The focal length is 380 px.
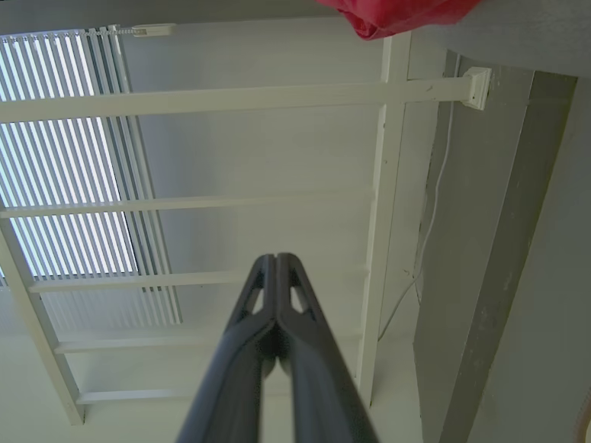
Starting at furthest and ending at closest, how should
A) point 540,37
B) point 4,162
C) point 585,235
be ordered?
point 4,162, point 585,235, point 540,37

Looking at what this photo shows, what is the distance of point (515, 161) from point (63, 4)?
87.8 centimetres

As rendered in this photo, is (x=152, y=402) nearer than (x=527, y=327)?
No

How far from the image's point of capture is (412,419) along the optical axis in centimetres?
110.7

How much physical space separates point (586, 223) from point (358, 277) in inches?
19.83

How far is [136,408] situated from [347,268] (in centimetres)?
70.8

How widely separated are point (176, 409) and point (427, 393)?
0.680m

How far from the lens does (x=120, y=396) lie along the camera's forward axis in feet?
3.238

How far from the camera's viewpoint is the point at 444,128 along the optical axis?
0.798 m

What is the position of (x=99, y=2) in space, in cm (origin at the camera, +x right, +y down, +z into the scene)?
(-37.2, -41.7, 68.4)

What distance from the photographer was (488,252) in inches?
30.50

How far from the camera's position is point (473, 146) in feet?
2.300

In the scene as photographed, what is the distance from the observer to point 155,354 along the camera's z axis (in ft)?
3.535

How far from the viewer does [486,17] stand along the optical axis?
26.7 cm

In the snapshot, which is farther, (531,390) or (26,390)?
(26,390)

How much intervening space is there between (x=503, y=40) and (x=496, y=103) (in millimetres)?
405

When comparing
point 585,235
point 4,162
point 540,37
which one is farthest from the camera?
point 4,162

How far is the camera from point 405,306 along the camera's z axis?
107.3 cm

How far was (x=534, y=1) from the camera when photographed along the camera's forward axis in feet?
0.709

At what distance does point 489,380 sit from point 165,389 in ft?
2.763

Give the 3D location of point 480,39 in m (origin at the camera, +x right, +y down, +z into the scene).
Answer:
(0.144, -0.142, 0.305)

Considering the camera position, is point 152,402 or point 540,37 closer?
point 540,37

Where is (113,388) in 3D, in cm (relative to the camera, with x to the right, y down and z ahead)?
(-53.4, 49.1, 103.0)
